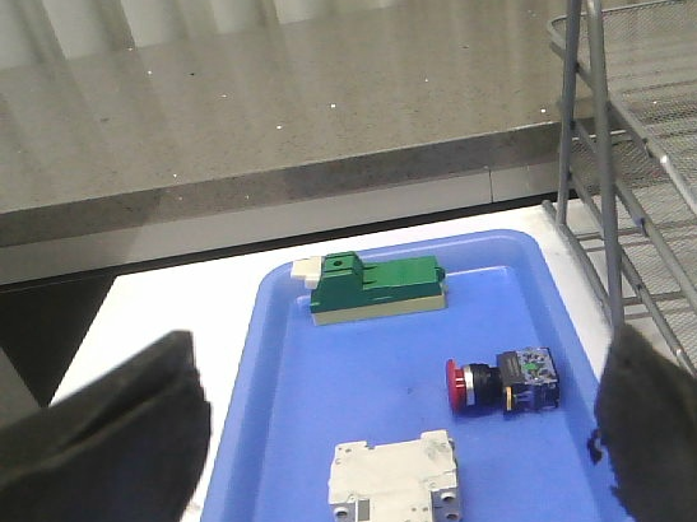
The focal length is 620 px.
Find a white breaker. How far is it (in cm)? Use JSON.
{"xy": [395, 490], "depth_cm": 36.5}
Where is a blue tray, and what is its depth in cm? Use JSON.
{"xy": [315, 386], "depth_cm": 49.6}
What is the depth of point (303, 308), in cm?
58.0
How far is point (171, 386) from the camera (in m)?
0.092
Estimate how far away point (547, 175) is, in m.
0.663
